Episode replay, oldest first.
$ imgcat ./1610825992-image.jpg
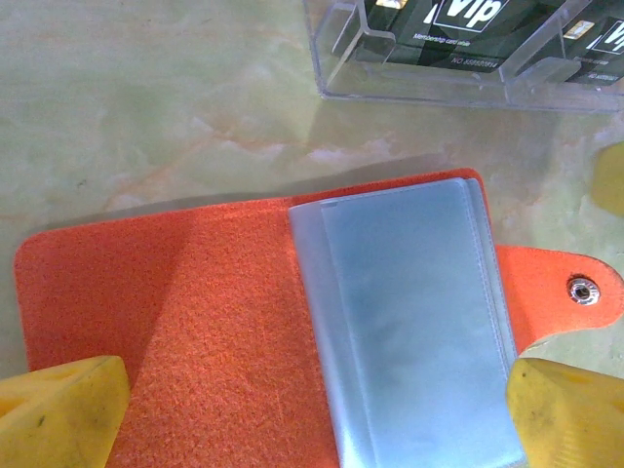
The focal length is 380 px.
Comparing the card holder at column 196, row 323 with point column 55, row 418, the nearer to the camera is point column 55, row 418.
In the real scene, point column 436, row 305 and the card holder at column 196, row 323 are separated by 0.074 m, point to point.
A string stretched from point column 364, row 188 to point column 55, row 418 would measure 0.098 m.
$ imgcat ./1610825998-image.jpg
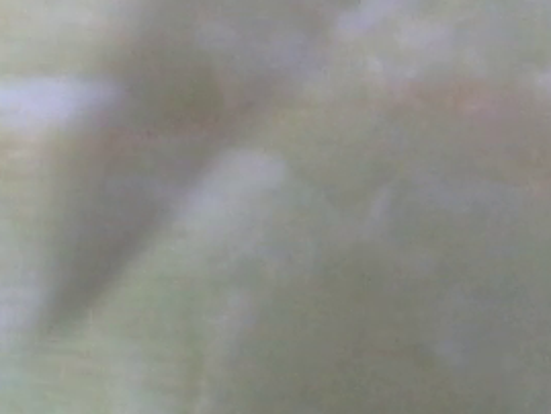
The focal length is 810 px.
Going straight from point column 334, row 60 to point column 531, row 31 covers 0.031 m.
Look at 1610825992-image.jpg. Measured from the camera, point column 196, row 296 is 0.106 m away.
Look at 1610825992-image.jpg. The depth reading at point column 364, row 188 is 0.126 m.
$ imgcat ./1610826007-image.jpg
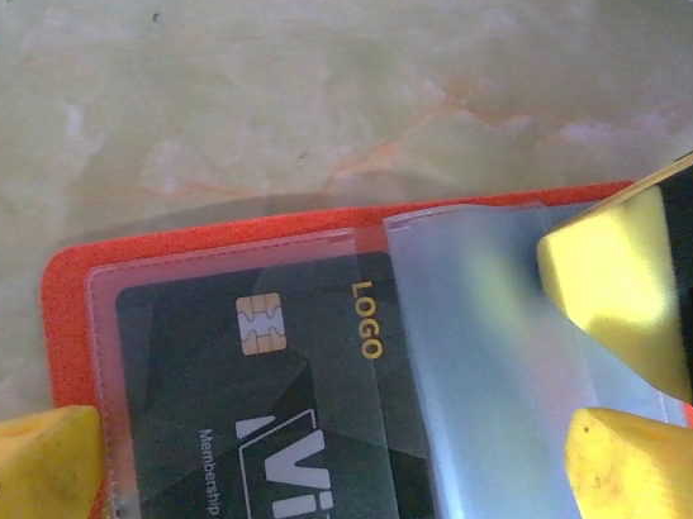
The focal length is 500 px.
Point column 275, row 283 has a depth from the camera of 0.102 m.
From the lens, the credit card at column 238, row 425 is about 0.096 m away.
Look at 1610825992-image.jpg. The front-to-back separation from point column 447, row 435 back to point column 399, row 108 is 0.035 m.
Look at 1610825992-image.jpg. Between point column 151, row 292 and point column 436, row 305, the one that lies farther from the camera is point column 436, row 305.
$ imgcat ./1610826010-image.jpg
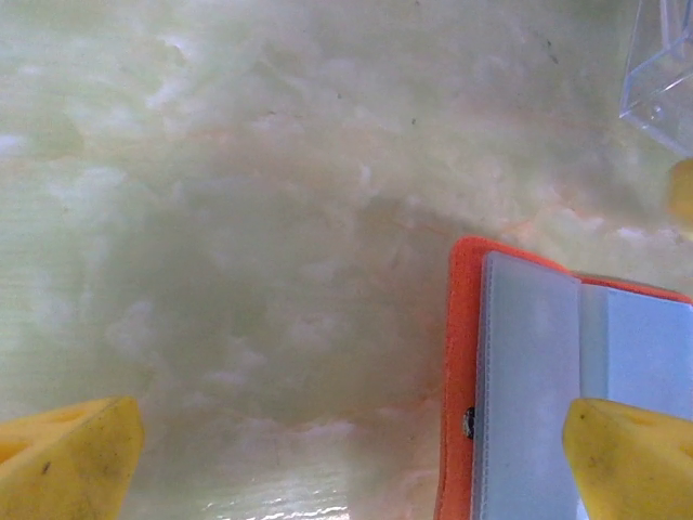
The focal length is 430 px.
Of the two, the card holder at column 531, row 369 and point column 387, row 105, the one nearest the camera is the card holder at column 531, row 369.
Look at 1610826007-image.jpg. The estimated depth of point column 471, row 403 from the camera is 0.107 m.
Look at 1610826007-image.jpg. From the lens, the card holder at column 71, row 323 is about 0.094 m away.
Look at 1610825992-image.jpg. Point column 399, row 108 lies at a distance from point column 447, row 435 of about 0.119 m.
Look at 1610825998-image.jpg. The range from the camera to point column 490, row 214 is 0.120 m.
